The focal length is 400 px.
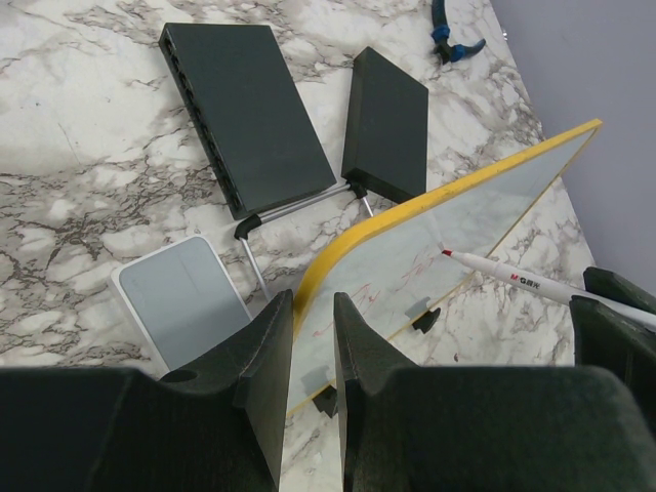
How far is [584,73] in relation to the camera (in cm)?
68.1

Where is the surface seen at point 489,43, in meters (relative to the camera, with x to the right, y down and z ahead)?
(0.270, -0.354, 0.680)

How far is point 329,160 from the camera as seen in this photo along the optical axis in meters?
0.41

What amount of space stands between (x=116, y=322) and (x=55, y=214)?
0.260 ft

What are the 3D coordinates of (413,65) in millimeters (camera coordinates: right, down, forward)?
(109, -246, 530)

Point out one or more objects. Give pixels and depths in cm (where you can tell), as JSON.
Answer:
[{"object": "marker", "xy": [513, 275], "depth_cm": 21.5}, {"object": "scribble", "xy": [418, 273]}]

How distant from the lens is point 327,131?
412 millimetres

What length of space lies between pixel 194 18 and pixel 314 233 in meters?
0.21

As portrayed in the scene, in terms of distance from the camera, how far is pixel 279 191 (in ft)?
1.10

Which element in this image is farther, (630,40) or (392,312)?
(630,40)

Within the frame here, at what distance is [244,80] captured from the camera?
336 millimetres

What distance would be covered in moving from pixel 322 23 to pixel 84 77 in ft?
0.87

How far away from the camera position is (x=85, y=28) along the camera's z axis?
0.960ft

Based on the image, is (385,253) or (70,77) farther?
(70,77)

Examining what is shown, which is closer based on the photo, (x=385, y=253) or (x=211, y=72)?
(x=385, y=253)

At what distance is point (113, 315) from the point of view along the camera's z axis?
10.36 inches

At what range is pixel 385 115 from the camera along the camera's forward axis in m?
0.43

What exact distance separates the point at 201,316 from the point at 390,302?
12.9cm
